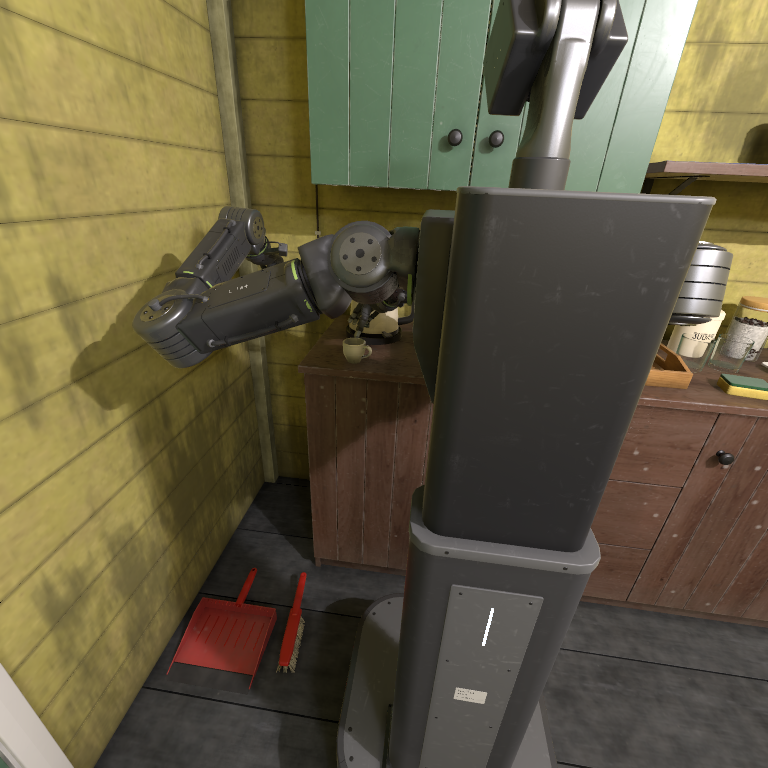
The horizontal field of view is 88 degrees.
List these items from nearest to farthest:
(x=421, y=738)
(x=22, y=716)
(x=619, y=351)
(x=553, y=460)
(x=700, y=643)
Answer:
(x=619, y=351), (x=553, y=460), (x=421, y=738), (x=22, y=716), (x=700, y=643)

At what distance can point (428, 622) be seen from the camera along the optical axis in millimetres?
529

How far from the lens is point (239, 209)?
2.493ft

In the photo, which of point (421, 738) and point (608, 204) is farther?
point (421, 738)

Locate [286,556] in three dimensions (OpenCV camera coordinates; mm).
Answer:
(-365, 646, 1473)

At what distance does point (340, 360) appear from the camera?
1.084 m

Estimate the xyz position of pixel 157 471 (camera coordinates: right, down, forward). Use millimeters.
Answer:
(-609, 235, 1057)

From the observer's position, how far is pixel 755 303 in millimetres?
1143

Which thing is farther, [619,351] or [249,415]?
[249,415]

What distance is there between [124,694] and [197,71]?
1.653 metres

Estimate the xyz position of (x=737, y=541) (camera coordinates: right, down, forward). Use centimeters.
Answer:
(101.3, 45.1, 112.7)

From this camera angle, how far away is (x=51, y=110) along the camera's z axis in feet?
2.237

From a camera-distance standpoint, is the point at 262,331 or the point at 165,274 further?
the point at 165,274

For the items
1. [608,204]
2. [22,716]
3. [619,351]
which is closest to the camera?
[608,204]

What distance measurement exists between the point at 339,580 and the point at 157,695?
0.581 meters

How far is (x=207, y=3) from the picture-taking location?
1.071m

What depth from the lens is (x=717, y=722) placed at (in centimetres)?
106.3

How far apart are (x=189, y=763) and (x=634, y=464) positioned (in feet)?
4.398

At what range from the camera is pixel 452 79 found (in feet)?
2.869

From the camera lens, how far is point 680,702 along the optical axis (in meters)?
1.101

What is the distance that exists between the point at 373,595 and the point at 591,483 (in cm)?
115.0

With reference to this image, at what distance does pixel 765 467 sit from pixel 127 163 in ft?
5.573

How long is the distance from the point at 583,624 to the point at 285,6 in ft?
6.781
